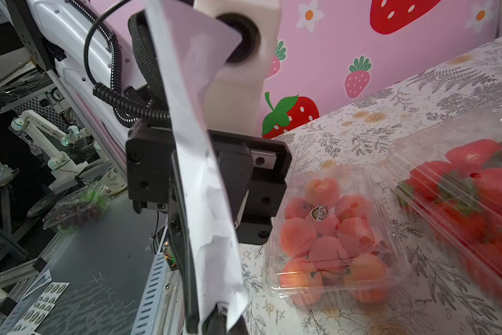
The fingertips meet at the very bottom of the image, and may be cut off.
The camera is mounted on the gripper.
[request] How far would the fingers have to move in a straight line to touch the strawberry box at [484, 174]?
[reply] About 290 millimetres
